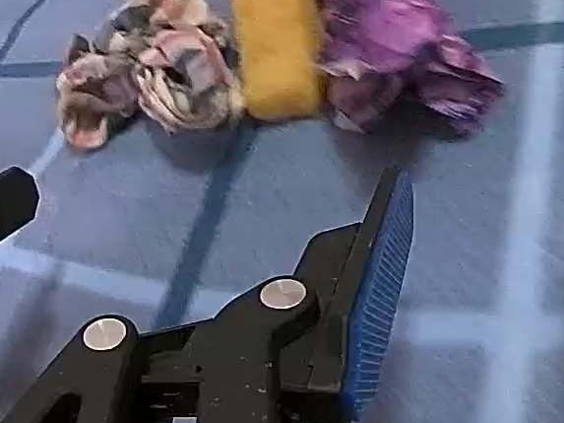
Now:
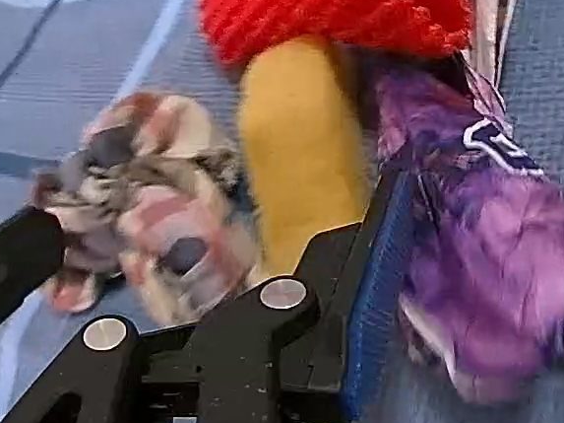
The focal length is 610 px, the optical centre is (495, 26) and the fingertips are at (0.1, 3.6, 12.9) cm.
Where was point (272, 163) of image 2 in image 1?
[251, 13]
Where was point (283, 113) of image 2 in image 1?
out of view
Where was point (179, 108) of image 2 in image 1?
out of view
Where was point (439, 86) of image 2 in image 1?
out of view
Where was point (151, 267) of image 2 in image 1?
[159, 77]
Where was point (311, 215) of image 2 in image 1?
[276, 48]
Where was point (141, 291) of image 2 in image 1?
[152, 103]
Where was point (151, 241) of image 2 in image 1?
[161, 59]
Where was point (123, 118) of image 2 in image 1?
[144, 0]
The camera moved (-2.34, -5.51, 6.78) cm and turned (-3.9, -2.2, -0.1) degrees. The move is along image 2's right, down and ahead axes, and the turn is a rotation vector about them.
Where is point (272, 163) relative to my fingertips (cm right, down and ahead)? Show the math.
Same point in image 1: (251, 13)
Lens distortion: large, but it has little effect on this depth
With the camera's turn undone = (251, 13) rotated by (3.9, 2.2, 0.1) degrees = (277, -29)
Parallax in y = -29 - 163 = -192 px
Pixels from centre = -29 - 26 = -55 px
Depth = (focal length * move down - pixels from centre * move ahead) / parallax = (610 * (-5.51) - (-55) * 6.78) / (-192) = (-3361.1 - (-372.9)) / (-192) = -2988.2 / (-192) = 15.6 cm
Right of the camera ~ -6.1 cm
Down from the camera ~ 3.7 cm
From the fingertips = (right, down, depth) - fingertips = (-6.1, 3.7, 15.6) - (0.1, 3.6, 12.9) = (-6.2, 0.1, 2.7) cm
Between the fingers? no
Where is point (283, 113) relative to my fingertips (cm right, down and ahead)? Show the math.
Same point in image 1: out of view, so can't triangulate
Depth by eye ~ 15.4 cm
Right of the camera ~ -5.6 cm
Down from the camera ~ 2.3 cm
From the fingertips = (right, down, depth) - fingertips = (-5.6, 2.3, 15.4) - (0.1, 3.6, 12.9) = (-5.7, -1.3, 2.5) cm
Between the fingers? no
